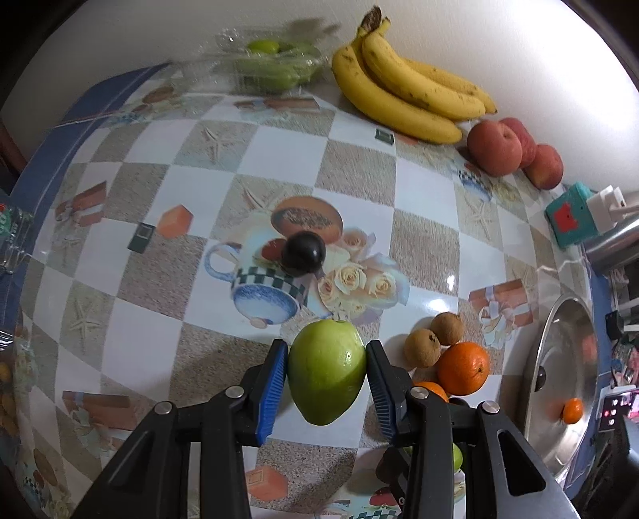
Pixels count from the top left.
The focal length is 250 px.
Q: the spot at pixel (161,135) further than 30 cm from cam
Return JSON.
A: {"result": false}
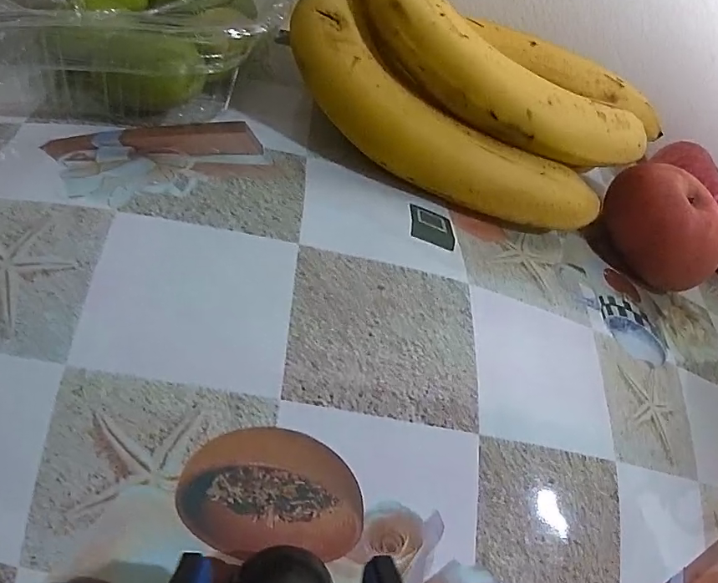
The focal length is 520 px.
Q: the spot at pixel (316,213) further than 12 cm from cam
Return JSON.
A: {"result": true}
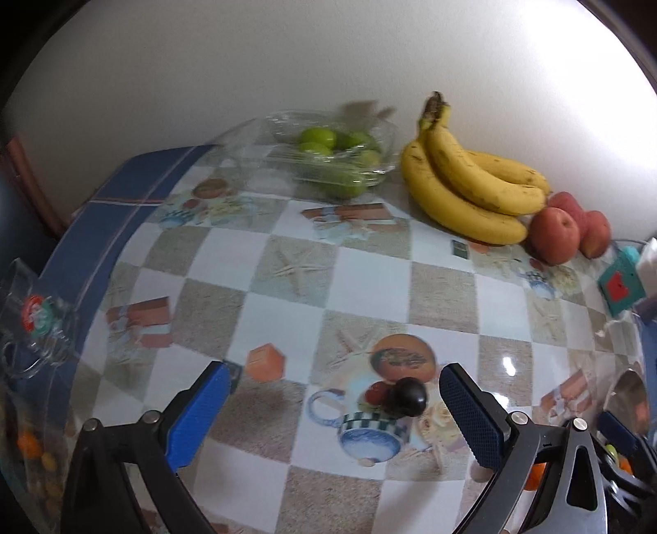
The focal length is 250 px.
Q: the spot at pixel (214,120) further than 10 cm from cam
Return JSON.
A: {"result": true}
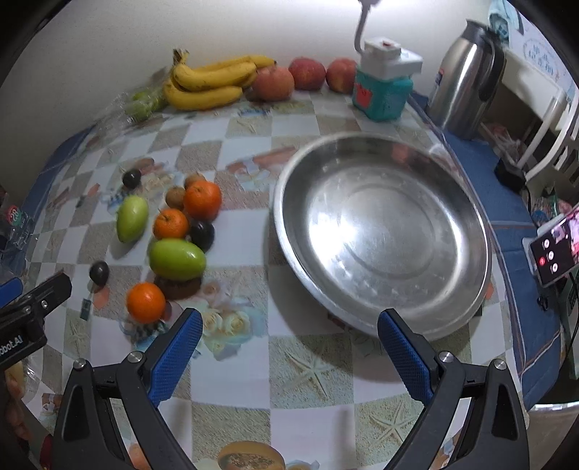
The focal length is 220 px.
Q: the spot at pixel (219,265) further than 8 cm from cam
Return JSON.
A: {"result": true}
